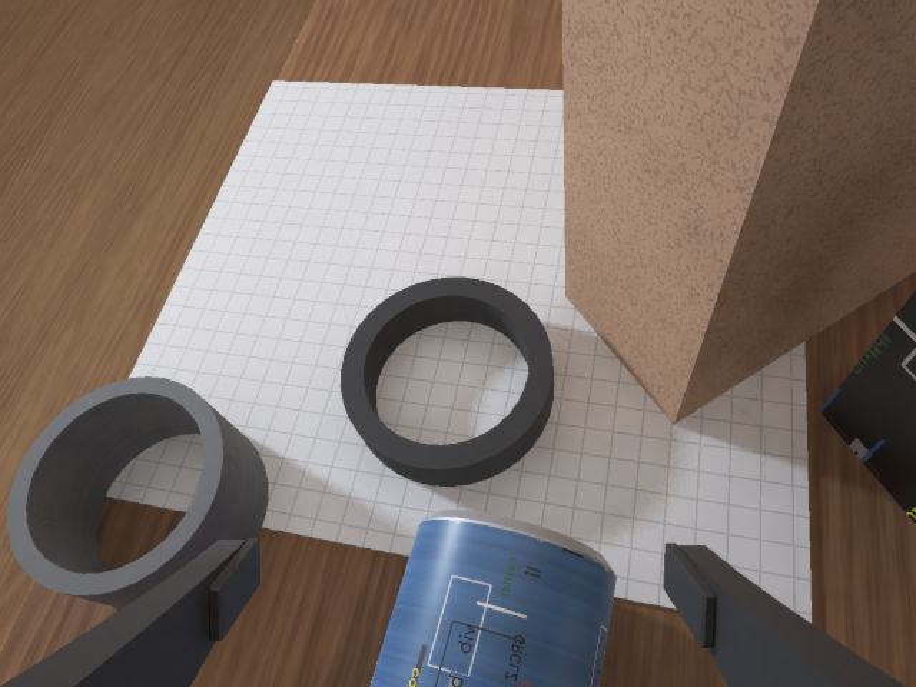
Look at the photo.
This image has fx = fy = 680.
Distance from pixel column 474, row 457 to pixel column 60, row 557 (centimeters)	17.5
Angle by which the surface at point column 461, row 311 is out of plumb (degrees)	0
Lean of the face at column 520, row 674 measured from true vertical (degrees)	69
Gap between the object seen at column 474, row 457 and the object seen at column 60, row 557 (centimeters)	4.8
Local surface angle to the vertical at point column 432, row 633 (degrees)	67
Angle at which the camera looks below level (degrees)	60
